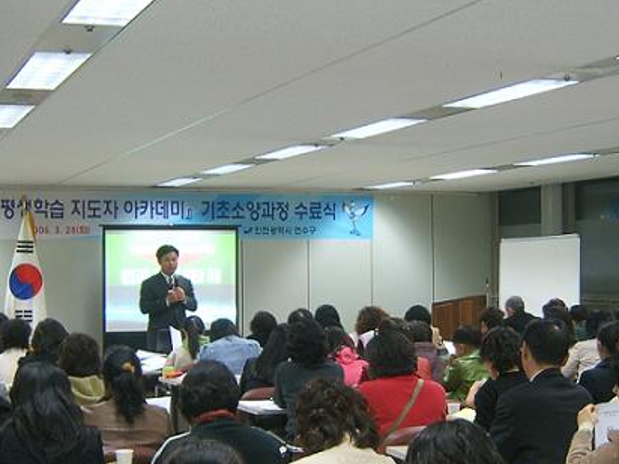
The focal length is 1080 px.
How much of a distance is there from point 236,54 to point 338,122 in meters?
2.75

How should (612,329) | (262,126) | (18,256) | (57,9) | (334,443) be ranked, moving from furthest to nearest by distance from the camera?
1. (18,256)
2. (262,126)
3. (612,329)
4. (57,9)
5. (334,443)

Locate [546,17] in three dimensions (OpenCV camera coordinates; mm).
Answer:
(1058, -960, 4832)

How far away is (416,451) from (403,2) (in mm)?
2425

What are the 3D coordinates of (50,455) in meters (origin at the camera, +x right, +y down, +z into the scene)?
(-1.01, 0.88, 4.26)

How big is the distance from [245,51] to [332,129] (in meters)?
3.22

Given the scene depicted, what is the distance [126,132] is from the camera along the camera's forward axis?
8766mm

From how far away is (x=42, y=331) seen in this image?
24.8 ft

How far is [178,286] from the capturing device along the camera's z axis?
11291 mm

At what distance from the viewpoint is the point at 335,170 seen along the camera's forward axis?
1226cm

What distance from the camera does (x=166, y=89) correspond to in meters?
6.74

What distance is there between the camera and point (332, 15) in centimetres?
480

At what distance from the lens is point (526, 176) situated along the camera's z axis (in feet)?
43.5

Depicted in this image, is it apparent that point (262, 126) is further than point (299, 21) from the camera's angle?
Yes

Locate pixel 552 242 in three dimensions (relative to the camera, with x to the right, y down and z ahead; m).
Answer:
(3.07, 0.13, 13.61)

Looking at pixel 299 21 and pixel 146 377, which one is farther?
pixel 146 377

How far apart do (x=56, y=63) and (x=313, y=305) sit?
30.5ft

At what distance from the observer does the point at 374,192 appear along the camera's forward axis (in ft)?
50.5

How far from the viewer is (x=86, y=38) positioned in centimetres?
534

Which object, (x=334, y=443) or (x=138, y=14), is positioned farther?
(x=138, y=14)

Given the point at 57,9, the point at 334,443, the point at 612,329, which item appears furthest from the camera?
the point at 612,329

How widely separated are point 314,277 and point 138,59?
9.42 meters

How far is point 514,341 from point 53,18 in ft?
8.95
